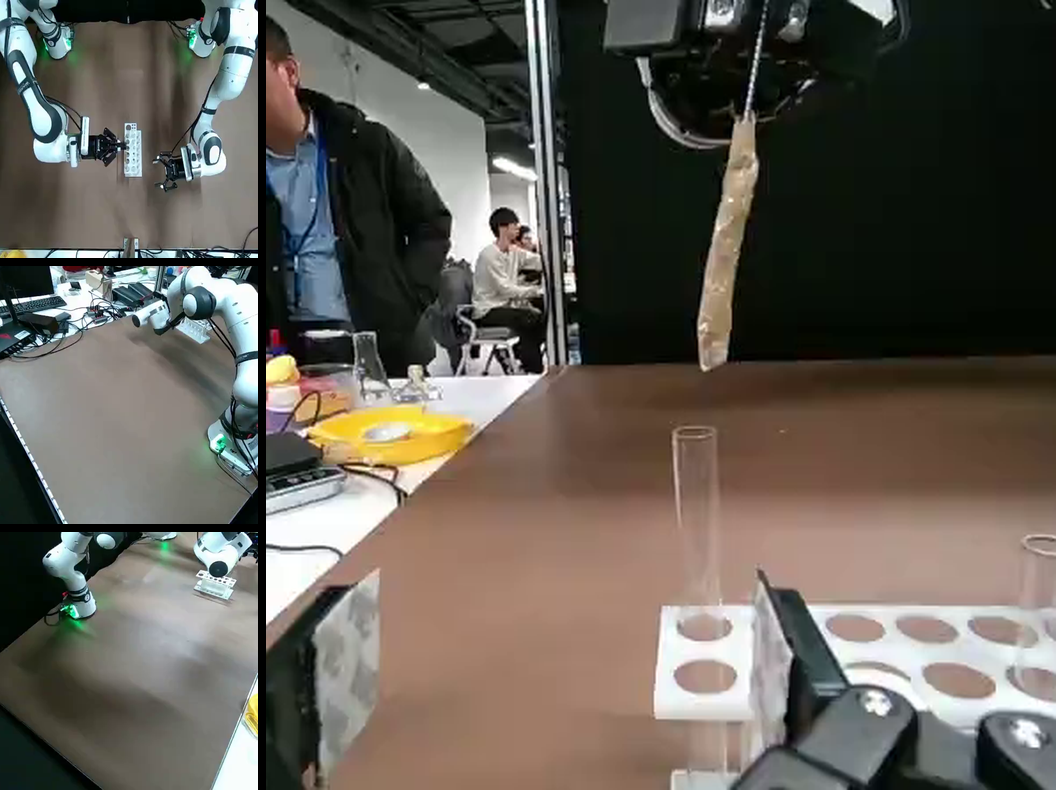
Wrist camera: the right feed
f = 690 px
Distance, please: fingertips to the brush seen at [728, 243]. My estimate: 21.6 centimeters.
